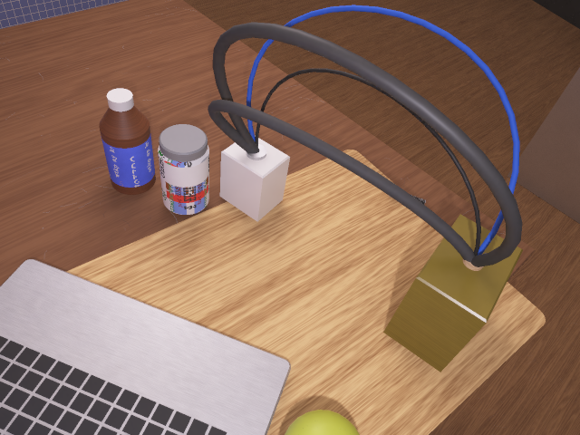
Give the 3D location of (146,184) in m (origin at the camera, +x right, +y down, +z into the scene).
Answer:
(-0.201, -0.046, 0.648)

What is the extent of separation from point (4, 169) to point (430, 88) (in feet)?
6.620

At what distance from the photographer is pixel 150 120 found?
2.498 feet

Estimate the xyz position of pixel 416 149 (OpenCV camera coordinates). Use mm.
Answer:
(526, -285, 1924)

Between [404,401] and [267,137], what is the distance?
0.458 meters

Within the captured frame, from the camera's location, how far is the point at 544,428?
121.3 cm

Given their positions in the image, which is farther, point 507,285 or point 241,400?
point 507,285

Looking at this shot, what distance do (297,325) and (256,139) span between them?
0.240m

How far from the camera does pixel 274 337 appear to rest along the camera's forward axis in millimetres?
534

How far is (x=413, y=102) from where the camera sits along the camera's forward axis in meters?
0.334

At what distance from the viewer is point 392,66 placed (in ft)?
7.695

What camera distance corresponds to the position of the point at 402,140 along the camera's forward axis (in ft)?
6.405

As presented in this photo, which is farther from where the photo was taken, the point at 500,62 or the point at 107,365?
the point at 500,62

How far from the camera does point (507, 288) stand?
62.7cm

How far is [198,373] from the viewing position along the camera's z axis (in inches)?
19.01

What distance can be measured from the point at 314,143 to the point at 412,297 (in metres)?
0.192
